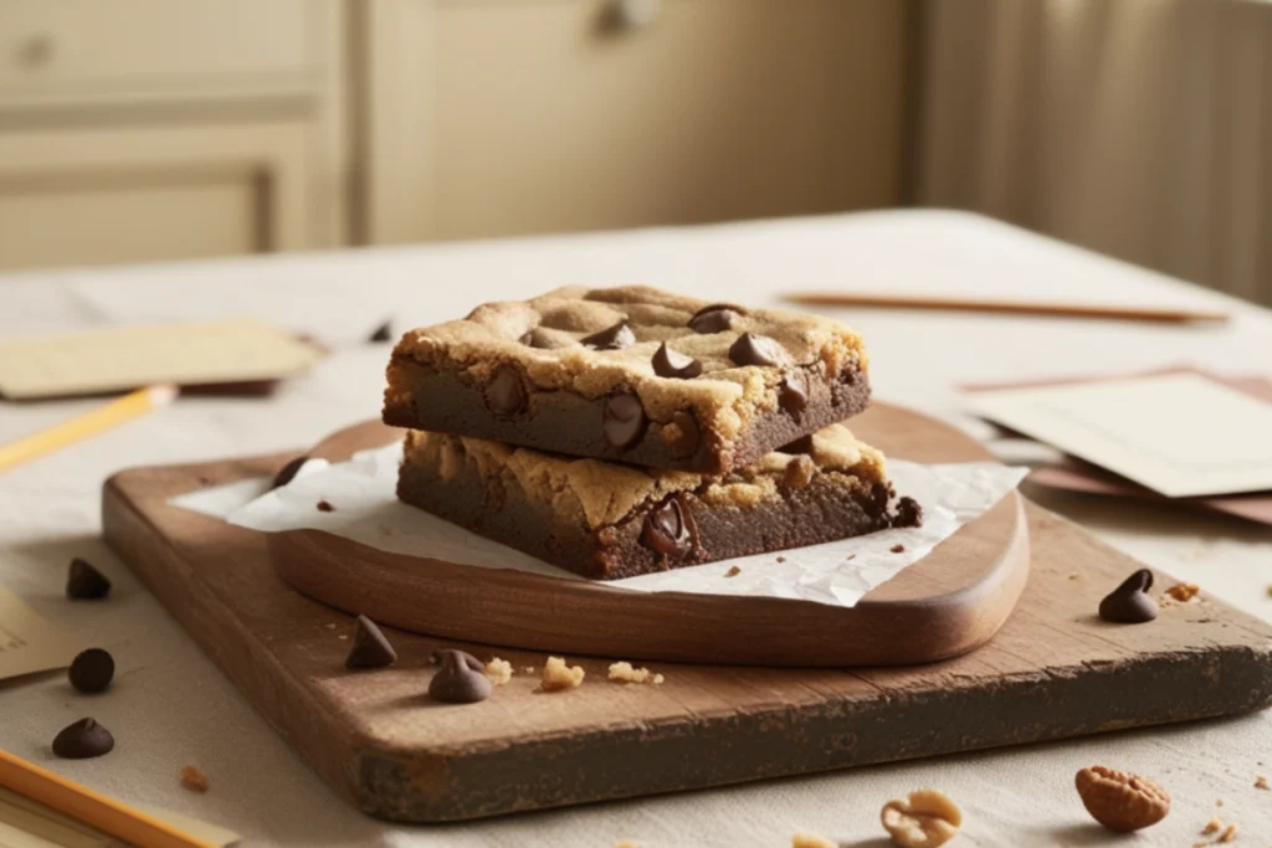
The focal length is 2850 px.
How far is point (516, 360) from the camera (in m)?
0.519
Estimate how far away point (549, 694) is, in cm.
47.7
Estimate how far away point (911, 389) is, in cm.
70.4
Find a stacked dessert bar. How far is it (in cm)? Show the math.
Pixel: (640, 428)
Opposite edges: (384, 410), (881, 456)
Size in the image = sqrt((881 - 384)^2 + (456 - 410)^2) = 499 px
True size: about 9.1 cm
Depth = focal length * true size / size in the image = 2850 * 9.1 / 499 = 52.0 cm
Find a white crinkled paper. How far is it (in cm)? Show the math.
Pixel: (462, 545)
Opposite edges: (169, 500), (996, 500)
Size in the image = 996 - 169 = 827 px
True size: about 15.5 cm
Depth = focal length * true size / size in the image = 2850 * 15.5 / 827 = 53.4 cm
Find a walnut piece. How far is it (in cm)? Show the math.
Pixel: (1121, 798)
Opposite edges: (1075, 781), (1167, 812)
Size in the image = sqrt((1167 - 1075)^2 + (812 - 781)^2) = 97 px
True size: about 1.5 cm
Depth = focal length * true size / size in the image = 2850 * 1.5 / 97 = 44.1 cm
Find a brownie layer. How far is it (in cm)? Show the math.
Pixel: (629, 379)
Opposite edges: (388, 375), (868, 383)
Size in the image = sqrt((868 - 388)^2 + (383 - 375)^2) = 480 px
True size: about 8.8 cm
Depth = focal length * true size / size in the image = 2850 * 8.8 / 480 = 52.3 cm
